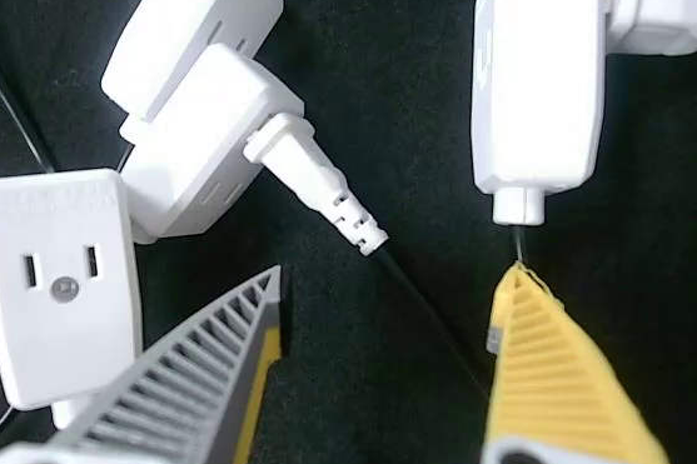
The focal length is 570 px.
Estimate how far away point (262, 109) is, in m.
0.131
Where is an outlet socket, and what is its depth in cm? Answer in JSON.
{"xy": [54, 278], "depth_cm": 12.0}
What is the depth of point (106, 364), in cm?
12.3
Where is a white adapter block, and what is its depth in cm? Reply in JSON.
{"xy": [541, 65], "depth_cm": 10.6}
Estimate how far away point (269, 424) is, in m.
0.147
